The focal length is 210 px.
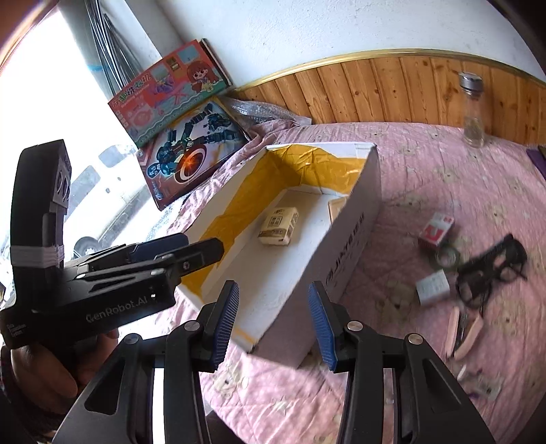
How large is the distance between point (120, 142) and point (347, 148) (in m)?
4.734

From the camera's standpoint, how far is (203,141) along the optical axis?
72.4 cm

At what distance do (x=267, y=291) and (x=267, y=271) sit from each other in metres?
0.038

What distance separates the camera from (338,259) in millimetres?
217

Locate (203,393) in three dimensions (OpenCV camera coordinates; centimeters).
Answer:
(-10.4, 24.3, 23.2)

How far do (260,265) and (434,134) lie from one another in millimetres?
547

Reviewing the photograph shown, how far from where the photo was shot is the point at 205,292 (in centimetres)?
35.7

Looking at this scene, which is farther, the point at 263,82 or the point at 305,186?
the point at 263,82

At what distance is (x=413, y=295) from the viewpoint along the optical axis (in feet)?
0.708

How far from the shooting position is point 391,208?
0.320 m

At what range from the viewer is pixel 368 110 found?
1.756 ft

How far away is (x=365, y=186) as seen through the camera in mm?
237

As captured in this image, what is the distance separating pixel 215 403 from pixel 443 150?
662mm

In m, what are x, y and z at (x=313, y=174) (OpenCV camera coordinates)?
(0.077, -0.109, 0.386)

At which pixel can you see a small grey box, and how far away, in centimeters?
(432, 286), 19.1 centimeters

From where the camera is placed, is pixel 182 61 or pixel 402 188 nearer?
pixel 402 188

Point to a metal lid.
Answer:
(471, 83)

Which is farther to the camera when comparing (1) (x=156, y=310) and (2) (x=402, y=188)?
(2) (x=402, y=188)

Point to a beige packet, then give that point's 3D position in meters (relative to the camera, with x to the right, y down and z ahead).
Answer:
[279,225], at (0.012, -0.010, 0.370)

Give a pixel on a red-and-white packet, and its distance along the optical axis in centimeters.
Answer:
(437, 229), 23.4 centimeters

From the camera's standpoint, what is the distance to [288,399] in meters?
0.194
